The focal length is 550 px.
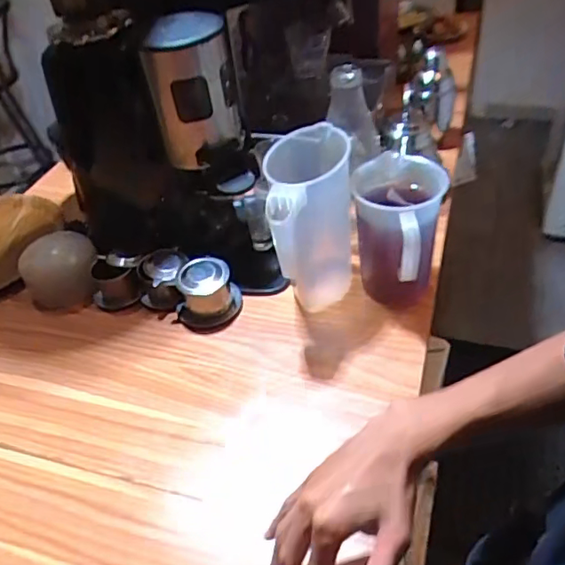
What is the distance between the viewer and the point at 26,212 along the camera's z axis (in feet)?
3.344

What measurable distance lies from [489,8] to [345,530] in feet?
8.826

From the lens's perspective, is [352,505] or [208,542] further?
[208,542]

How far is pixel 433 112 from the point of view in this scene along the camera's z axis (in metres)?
1.006

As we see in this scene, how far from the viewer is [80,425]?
2.173ft

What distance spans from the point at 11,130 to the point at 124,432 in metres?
2.365

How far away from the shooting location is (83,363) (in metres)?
0.736

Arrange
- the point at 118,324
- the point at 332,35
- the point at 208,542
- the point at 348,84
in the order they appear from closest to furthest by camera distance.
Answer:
the point at 208,542
the point at 348,84
the point at 118,324
the point at 332,35

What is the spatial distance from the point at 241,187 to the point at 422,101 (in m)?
0.458

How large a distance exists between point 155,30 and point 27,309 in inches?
17.72

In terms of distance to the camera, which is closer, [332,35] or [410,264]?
[410,264]

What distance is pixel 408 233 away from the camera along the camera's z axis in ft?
2.126

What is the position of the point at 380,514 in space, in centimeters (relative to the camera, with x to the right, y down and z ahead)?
(7.4, 17.6, 41.7)

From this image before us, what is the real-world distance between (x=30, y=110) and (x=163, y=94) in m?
2.022

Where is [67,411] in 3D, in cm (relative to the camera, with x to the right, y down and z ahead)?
(-26.4, 15.9, 67.7)

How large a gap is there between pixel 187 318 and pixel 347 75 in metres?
0.399

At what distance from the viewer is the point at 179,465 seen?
1.995 feet

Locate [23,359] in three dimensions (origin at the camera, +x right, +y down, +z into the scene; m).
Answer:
(-0.353, 0.105, 0.751)

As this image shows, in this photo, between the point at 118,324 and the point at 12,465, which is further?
the point at 118,324

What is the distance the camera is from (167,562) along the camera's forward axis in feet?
1.734

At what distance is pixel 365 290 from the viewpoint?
77.4 centimetres

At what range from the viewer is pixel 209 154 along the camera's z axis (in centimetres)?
75.2

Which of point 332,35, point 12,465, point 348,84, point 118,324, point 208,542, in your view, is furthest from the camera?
point 332,35
